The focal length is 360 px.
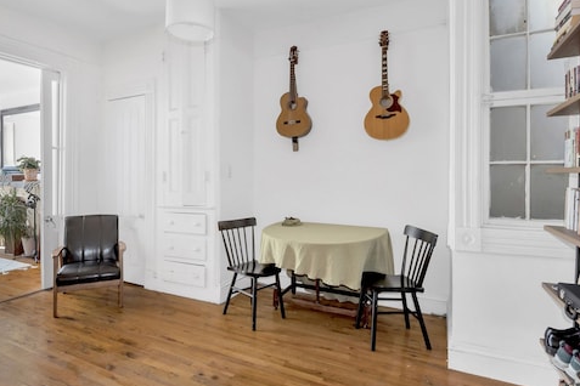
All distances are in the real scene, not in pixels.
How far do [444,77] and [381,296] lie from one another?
2.14 m

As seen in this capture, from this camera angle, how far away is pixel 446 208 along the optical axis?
343 cm

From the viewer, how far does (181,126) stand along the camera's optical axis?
12.4 feet

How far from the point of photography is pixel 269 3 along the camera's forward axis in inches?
136

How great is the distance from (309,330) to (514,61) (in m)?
2.48

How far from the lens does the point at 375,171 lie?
3.68 m

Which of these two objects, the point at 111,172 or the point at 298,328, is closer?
the point at 298,328

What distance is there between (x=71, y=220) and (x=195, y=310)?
1601 mm

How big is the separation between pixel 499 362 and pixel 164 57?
3.96 m

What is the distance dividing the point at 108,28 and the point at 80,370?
11.5 feet

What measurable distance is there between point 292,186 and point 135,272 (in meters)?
2.12

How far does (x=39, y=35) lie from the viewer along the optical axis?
361 centimetres

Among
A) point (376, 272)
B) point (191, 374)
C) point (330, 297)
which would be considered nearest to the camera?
point (191, 374)

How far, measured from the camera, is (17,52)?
11.2 ft

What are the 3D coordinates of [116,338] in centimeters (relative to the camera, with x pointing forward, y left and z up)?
(284, 138, -115)

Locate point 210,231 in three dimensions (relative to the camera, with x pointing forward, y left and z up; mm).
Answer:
(3702, 817, -390)

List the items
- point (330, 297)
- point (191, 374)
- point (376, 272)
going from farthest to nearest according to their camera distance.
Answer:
point (330, 297), point (376, 272), point (191, 374)

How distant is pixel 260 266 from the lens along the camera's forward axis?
3313mm

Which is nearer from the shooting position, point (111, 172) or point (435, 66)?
point (435, 66)

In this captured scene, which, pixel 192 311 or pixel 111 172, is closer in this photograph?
pixel 192 311

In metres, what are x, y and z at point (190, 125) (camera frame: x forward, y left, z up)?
(3.78, 1.07, 0.72)

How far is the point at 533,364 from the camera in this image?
240 centimetres

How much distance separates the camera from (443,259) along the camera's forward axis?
3.51 meters
